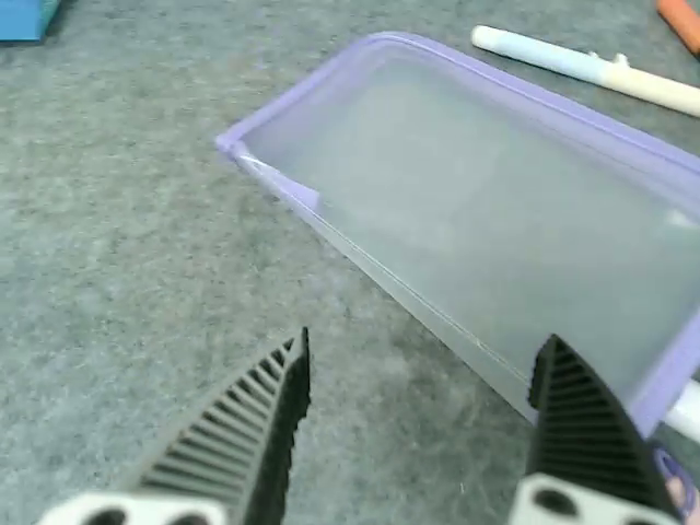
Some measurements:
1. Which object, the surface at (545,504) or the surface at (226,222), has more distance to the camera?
That would be the surface at (226,222).
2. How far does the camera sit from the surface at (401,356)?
Roughly 21.4 cm.
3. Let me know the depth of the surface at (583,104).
The depth is 25.8 cm.
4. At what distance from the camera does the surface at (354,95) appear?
It's roughly 27.5 cm from the lens.
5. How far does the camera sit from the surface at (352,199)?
Depth: 24.8 cm.
